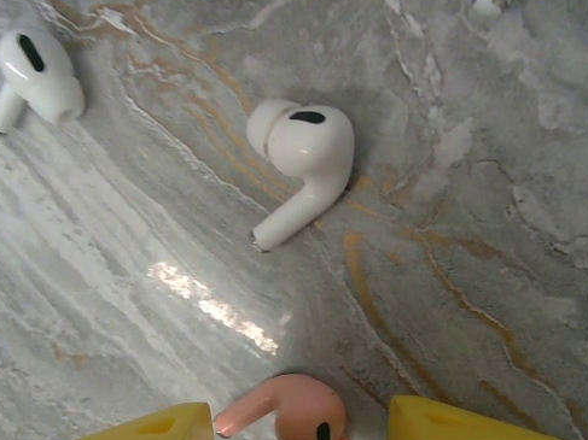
The vector from the coral earbud at x=300, y=426 to point x=393, y=320 has a length of 1.1in.
Point x=412, y=72 and point x=30, y=151 are 4.0in apart.
From the lens, point x=194, y=7 is about 4.2in away.
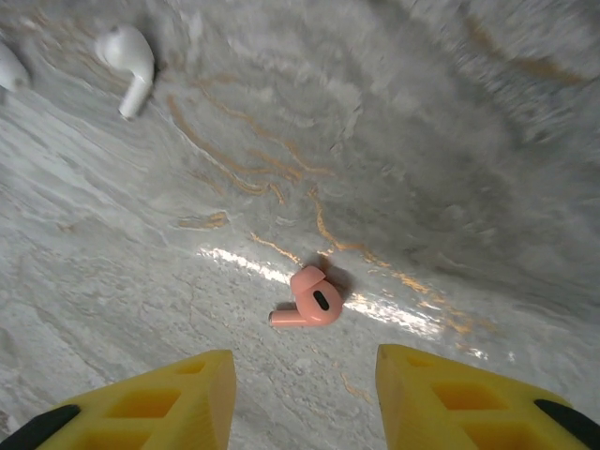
The vector from point x=122, y=118 to the coral earbud at x=309, y=302 has a length of 4.2in.
Point x=34, y=387 and point x=180, y=86 are 8.3in apart.
From the lens, point x=207, y=225 is about 5.8in away.
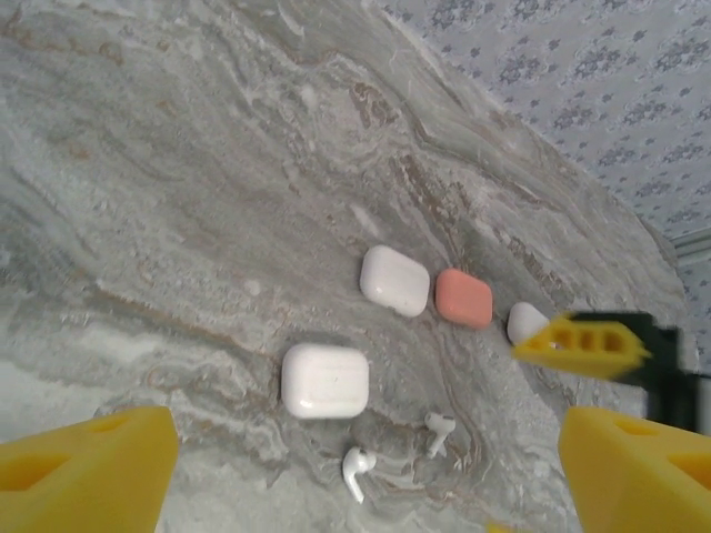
The vector from point x=634, y=439 to the coral case at x=464, y=299 has a length of 11.3in.
Point x=601, y=356 and the closed white charging case at x=323, y=380 are 6.1in apart.
From the lens, the closed white charging case at x=323, y=380 is about 10.3in away.
